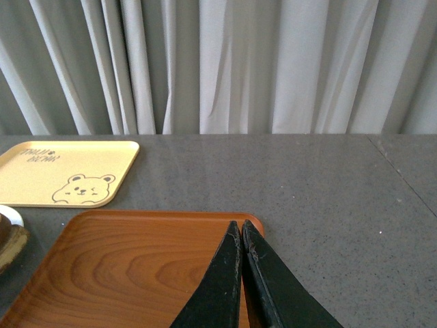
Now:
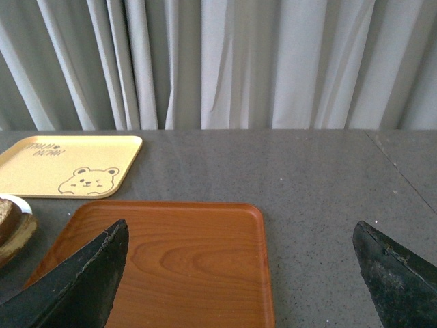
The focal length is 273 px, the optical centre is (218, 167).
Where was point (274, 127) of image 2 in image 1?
[274, 132]
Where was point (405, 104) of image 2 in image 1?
[408, 108]
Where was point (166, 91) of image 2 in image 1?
[164, 95]
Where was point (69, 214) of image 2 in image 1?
[62, 225]
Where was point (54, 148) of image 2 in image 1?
[49, 154]
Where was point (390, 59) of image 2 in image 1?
[393, 63]
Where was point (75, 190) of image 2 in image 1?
[69, 198]
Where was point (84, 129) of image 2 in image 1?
[80, 134]
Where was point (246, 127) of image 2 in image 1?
[246, 132]
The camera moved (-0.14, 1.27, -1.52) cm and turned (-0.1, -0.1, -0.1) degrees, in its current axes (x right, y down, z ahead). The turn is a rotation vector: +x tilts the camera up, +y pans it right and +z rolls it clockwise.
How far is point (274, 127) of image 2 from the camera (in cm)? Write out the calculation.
Same point in image 1: (274, 132)
Lens distortion: small
Without the rotation = (274, 132) rotated by (0.1, 0.1, 0.1) degrees = (275, 132)
Shift in y = 132 − 127 = 5 px, too small to triangulate
Depth ≈ 69.7 cm
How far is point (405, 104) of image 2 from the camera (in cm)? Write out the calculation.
Same point in image 1: (408, 108)
Lens distortion: small
Without the rotation = (408, 108) rotated by (0.1, 0.1, 0.1) degrees = (409, 108)
Shift in x = 409 − 405 = 4 px, too small to triangulate
Depth ≈ 67.9 cm
